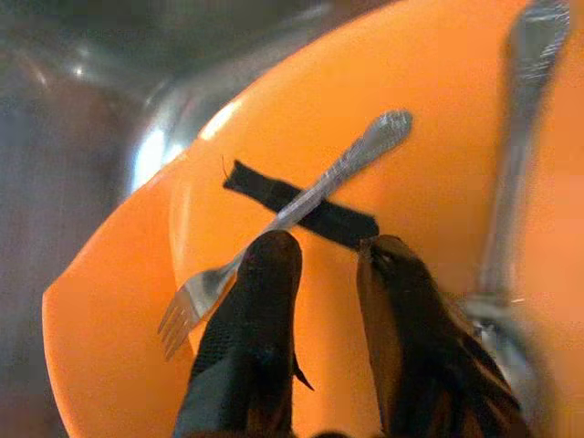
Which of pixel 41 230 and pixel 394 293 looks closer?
pixel 394 293

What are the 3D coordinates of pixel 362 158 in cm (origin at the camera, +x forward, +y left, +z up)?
(16.5, -3.0, 2.8)

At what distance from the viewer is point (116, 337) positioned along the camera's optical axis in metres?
0.189

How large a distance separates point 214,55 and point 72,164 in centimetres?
12.9

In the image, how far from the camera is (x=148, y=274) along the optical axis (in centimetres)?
20.8

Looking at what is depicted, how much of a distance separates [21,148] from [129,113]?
73 mm

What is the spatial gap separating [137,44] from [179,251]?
147 mm

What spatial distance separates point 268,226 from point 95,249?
0.097m

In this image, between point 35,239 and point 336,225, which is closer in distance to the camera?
point 336,225

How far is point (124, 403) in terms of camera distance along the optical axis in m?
0.173

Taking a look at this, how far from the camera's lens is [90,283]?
0.640ft

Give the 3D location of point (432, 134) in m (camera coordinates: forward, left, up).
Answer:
(0.147, -0.055, 0.035)

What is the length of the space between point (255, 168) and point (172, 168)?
5.4cm

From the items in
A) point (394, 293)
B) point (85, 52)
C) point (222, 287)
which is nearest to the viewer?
point (394, 293)

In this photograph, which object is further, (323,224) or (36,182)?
(36,182)

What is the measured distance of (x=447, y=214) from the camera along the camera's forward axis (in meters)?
0.136

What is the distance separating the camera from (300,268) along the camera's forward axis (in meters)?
0.095

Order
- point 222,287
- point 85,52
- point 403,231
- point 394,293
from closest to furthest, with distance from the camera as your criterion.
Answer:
point 394,293, point 403,231, point 222,287, point 85,52

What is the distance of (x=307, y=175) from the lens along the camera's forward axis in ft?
0.606

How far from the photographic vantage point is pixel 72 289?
7.53 inches

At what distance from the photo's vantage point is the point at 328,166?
178 millimetres

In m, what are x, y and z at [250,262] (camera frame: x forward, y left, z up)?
(0.082, 0.010, -0.009)

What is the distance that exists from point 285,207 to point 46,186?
185 mm
